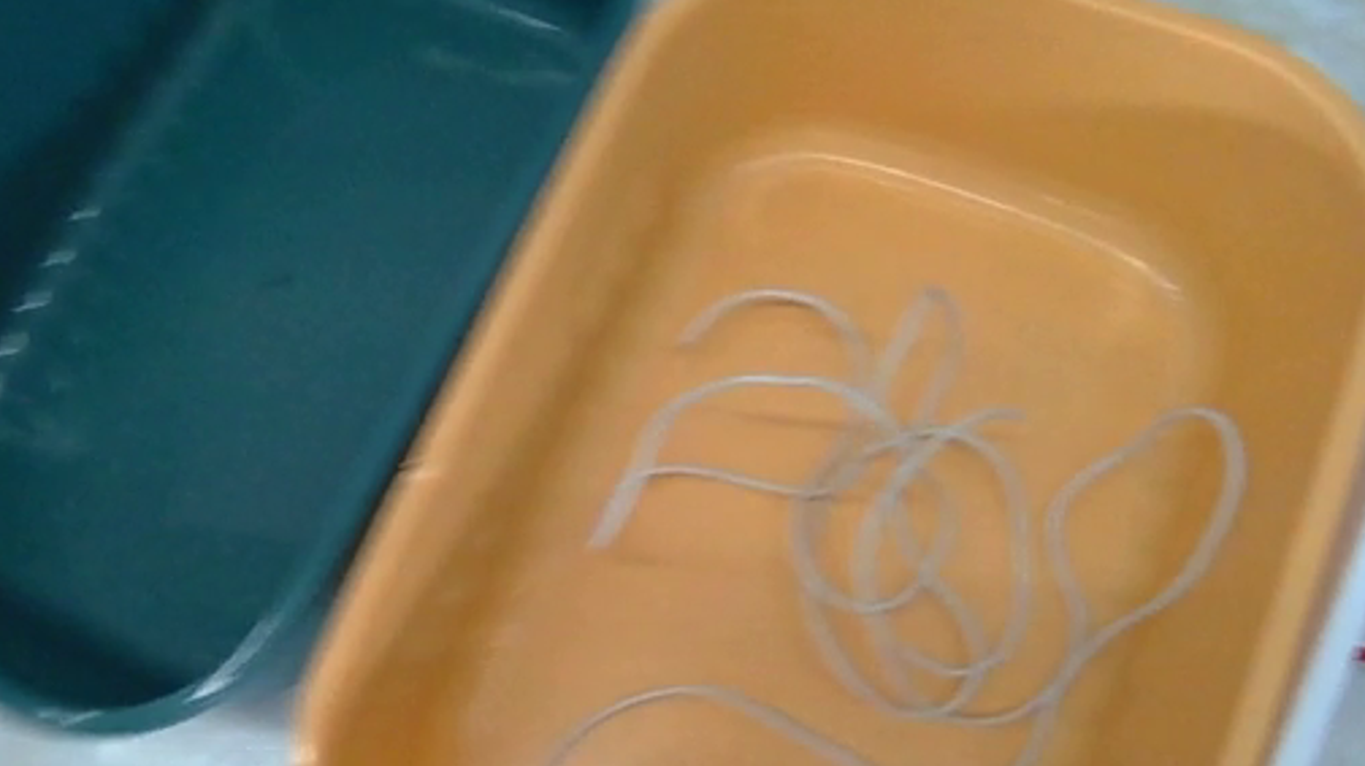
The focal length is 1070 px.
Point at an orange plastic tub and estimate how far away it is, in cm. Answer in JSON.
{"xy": [494, 439], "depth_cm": 23.7}
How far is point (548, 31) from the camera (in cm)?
30.9
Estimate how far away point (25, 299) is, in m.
0.31
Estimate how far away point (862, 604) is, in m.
0.26
